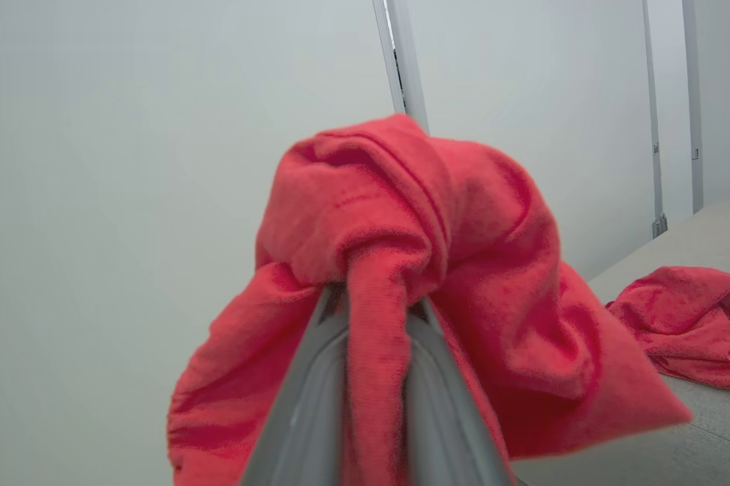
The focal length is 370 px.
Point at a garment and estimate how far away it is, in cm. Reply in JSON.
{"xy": [694, 310], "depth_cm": 43.2}
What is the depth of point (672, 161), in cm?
119.7
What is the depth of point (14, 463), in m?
0.461
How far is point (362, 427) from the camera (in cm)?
6.4
